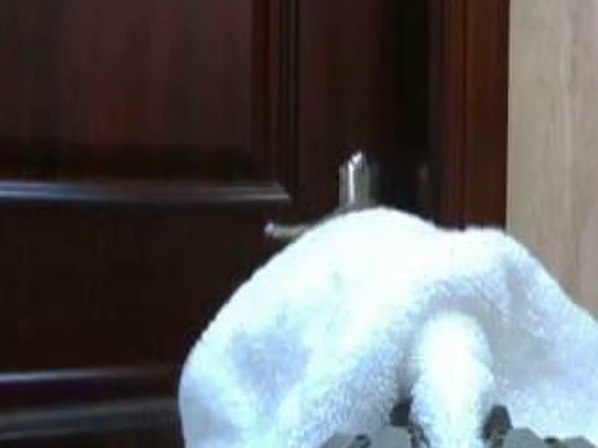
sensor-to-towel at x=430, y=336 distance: 19.6 centimetres
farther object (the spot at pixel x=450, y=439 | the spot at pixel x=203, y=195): The spot at pixel x=203, y=195
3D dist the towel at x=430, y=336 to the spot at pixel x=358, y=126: 50.0 centimetres
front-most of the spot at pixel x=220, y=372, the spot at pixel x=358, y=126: The spot at pixel x=220, y=372
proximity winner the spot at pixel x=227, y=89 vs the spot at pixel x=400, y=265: The spot at pixel x=400, y=265
